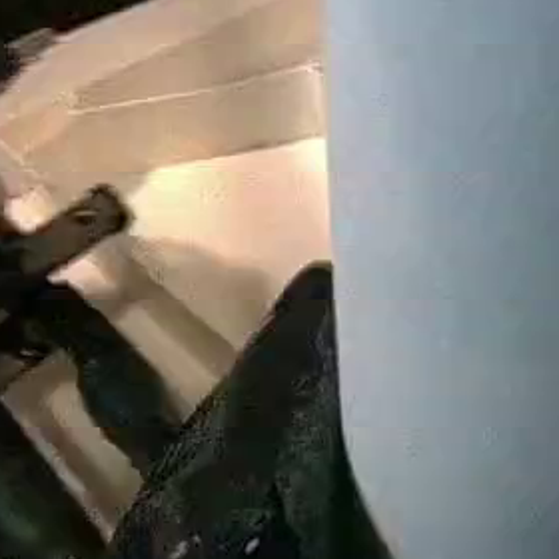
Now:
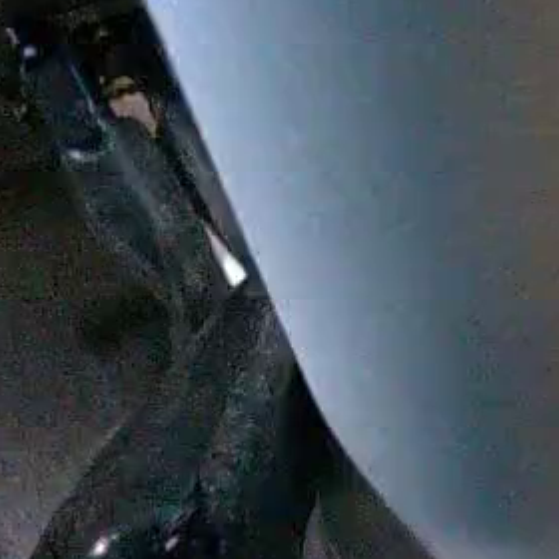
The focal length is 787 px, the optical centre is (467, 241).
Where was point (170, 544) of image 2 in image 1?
on the gripper
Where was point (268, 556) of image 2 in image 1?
on the gripper
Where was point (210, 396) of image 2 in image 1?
on the gripper
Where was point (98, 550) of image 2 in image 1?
on the gripper
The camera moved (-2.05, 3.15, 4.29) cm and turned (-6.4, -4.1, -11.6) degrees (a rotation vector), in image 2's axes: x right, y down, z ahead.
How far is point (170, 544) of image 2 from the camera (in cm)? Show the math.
Same point in image 1: it moves with the camera, so can't triangulate
Depth by eye: about 5.8 cm
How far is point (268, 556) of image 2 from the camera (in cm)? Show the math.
Same point in image 1: it moves with the camera, so can't triangulate
Depth by eye: about 6.8 cm
